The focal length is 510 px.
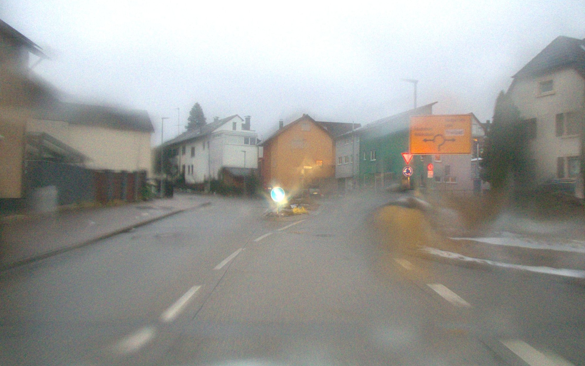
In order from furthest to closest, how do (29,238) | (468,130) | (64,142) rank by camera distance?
1. (64,142)
2. (468,130)
3. (29,238)

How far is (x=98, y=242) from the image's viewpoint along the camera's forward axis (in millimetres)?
13618

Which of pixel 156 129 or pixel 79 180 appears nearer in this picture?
pixel 79 180

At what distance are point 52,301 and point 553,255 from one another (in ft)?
27.6

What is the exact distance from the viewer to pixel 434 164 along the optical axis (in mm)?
43330

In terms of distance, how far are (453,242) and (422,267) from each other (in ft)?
7.17

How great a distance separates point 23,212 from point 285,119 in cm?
1078

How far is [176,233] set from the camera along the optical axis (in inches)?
638

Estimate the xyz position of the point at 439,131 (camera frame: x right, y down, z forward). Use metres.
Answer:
(4.61, -1.54, 15.79)

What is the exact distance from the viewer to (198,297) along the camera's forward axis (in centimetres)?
698

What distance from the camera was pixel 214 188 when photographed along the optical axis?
203ft

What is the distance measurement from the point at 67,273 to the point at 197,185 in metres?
57.7

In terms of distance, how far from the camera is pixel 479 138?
15.5 m

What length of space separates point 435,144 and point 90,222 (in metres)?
12.6

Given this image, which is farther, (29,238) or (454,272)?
(29,238)

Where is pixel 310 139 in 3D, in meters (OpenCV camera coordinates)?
(2.80, -6.33, 77.20)

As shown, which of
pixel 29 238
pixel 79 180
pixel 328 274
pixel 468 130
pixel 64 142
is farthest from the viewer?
pixel 64 142

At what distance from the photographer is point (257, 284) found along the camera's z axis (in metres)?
7.89

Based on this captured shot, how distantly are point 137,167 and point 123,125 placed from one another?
126 inches

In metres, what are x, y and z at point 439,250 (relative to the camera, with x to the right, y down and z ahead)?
(3.40, 1.48, 11.69)

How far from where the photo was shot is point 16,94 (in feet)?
61.5

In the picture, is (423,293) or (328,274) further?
(328,274)

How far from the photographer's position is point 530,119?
33.8m
